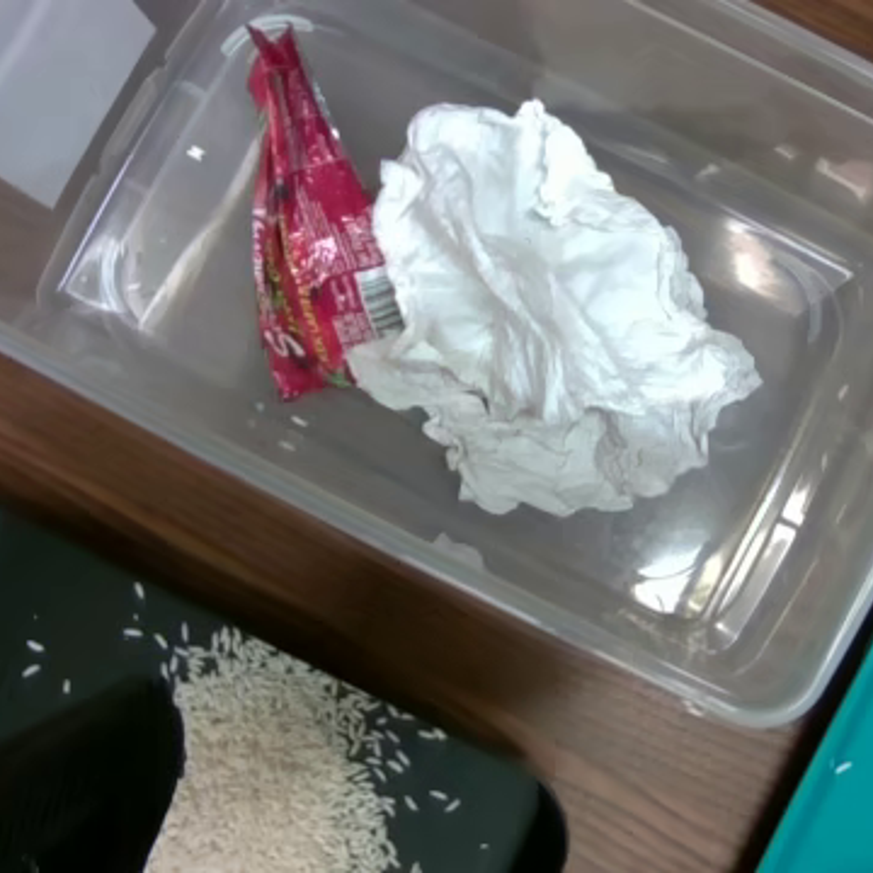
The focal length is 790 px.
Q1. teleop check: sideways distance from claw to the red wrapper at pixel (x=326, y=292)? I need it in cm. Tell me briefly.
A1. Just about 8.7 centimeters left.

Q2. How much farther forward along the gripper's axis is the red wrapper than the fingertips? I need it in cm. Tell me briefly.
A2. About 22.2 centimeters.

